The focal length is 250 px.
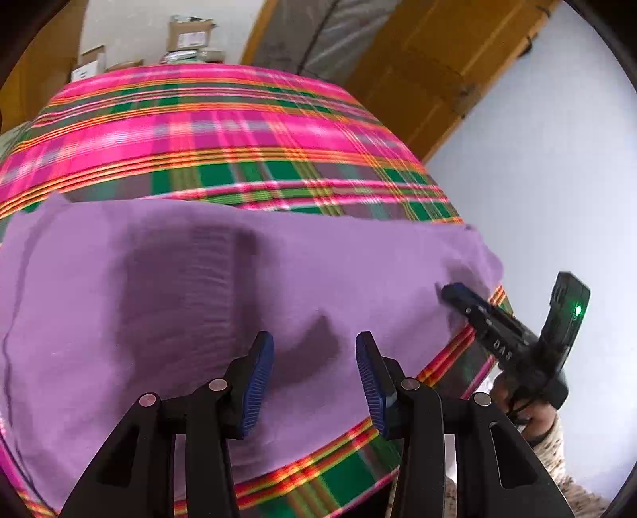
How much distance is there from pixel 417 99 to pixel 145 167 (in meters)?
1.179

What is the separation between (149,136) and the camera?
0.210m

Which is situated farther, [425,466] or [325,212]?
[325,212]

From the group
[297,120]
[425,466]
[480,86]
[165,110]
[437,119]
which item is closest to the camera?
[425,466]

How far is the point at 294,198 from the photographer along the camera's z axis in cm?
24.7

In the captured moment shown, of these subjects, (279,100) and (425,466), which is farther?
(279,100)

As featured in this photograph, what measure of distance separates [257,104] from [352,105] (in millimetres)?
274

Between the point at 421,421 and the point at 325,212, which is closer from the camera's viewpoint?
the point at 421,421

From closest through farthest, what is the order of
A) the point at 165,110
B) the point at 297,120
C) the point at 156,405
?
the point at 156,405
the point at 165,110
the point at 297,120

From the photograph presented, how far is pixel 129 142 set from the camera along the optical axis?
195 millimetres

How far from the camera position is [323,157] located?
0.310 m

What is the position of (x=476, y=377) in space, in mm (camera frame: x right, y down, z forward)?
(187, 126, 230)

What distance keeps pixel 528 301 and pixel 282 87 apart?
3.730ft

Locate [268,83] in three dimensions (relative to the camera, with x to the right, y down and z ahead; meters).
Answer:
(-0.098, -0.379, 0.396)

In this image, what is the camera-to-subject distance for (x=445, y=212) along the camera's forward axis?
0.383 metres

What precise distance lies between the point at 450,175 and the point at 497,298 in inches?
36.24

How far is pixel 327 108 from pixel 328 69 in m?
1.272

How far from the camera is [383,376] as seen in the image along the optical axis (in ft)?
0.286

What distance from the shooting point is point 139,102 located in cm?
23.2

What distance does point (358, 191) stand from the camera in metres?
0.301

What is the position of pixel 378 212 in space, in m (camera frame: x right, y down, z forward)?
(0.074, -0.071, 0.293)

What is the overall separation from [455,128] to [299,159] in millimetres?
889

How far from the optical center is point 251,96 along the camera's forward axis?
13.27 inches
